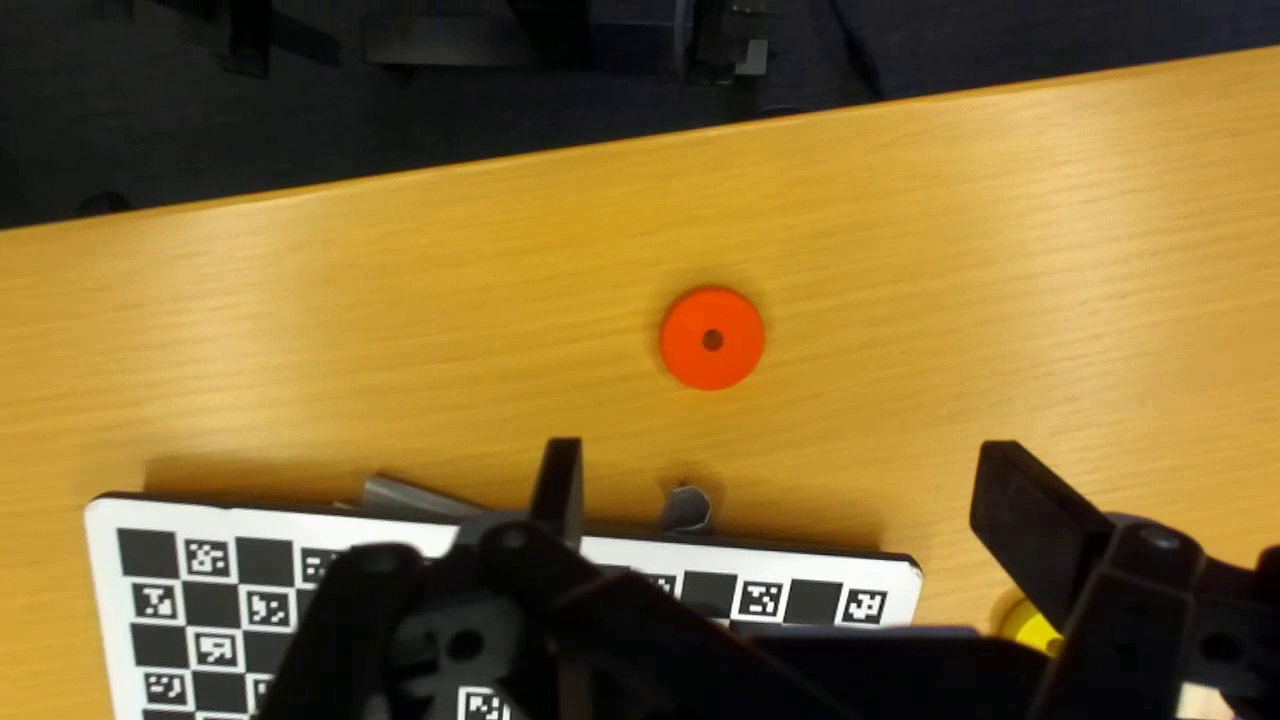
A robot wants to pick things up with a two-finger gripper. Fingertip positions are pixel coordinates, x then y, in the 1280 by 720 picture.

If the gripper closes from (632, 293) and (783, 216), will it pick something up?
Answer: No

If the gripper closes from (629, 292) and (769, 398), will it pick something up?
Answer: Yes

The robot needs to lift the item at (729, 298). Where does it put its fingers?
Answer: [[637, 374], [782, 298]]

